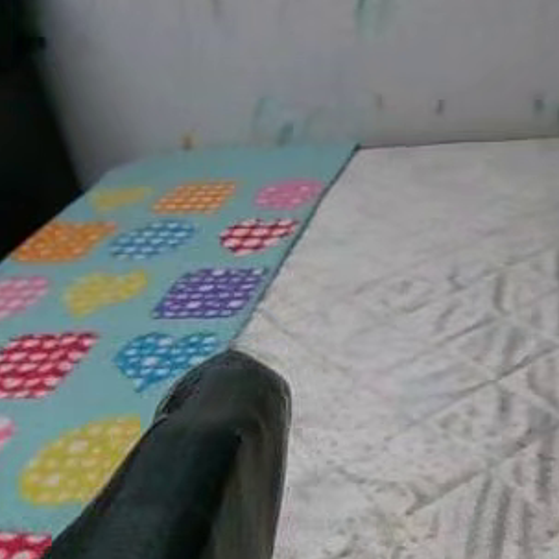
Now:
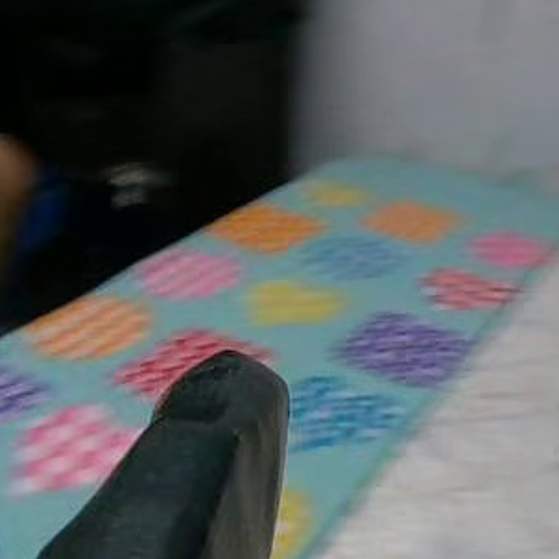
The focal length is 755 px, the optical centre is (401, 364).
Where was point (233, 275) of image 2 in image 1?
[46, 284]
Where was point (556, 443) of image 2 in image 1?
[355, 320]
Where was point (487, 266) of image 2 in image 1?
[274, 210]
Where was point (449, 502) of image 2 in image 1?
hidden
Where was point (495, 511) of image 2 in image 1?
[313, 381]
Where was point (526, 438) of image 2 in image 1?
[330, 324]
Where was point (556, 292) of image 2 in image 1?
[337, 213]
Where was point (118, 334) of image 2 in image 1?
out of view
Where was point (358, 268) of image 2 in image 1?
[160, 245]
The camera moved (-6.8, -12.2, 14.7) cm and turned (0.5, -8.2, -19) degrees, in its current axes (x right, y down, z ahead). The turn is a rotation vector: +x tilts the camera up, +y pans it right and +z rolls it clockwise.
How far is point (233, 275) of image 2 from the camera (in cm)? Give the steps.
Match in image 1: (46, 284)
Lens distortion: small
Corrected for the turn = (46, 284) rotated by (-0.5, 8.2, 19) degrees = (210, 206)
Shift in y = 206 − 275 = -69 px
Pixels from centre = 206 − 364 = -158 px
Depth = (focal length × move down − pixels from centre × move ahead) ÷ shift = (755 × (-12.2) − (-158) × 14.7) ÷ (-69) = (-9211 − (-2322.6)) ÷ (-69) = -6888.4 ÷ (-69) = 99.8 cm
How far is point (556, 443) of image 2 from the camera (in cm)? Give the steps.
Match in image 1: (355, 320)
Lens distortion: small
Corrected for the turn = (355, 320) rotated by (-0.5, 8.2, 19) degrees = (477, 332)
Shift in y = 332 − 443 = -111 px
Pixels from centre = 332 − 364 = -32 px
Depth = (focal length × move down − pixels from centre × move ahead) ÷ shift = (755 × (-12.2) − (-32) × 14.7) ÷ (-111) = (-9211 − (-470.4)) ÷ (-111) = -8740.6 ÷ (-111) = 78.7 cm
